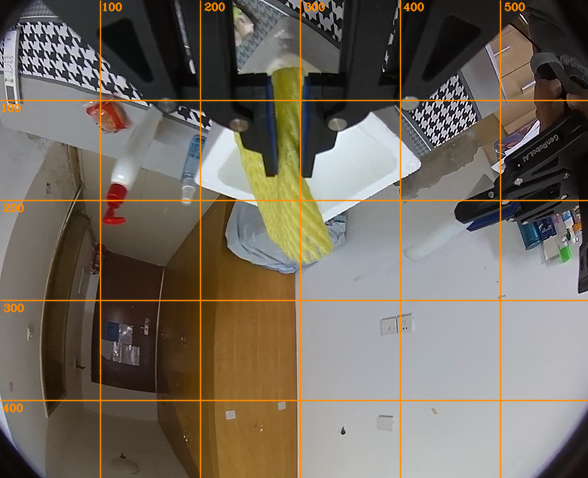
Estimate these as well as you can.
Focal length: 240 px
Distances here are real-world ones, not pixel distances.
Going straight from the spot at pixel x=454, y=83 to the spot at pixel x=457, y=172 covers 3 ft.
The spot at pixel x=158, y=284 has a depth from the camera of 11 ft.
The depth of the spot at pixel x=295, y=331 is 5 ft.
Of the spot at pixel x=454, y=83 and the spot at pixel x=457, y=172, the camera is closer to the spot at pixel x=454, y=83.
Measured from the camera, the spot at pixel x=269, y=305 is 5 ft away.
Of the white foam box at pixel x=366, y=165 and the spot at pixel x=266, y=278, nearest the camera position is the white foam box at pixel x=366, y=165.
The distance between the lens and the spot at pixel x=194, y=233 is 7 ft.
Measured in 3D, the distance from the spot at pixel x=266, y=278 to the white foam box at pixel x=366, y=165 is 5 ft.
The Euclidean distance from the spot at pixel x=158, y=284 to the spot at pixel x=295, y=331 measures 9 ft.
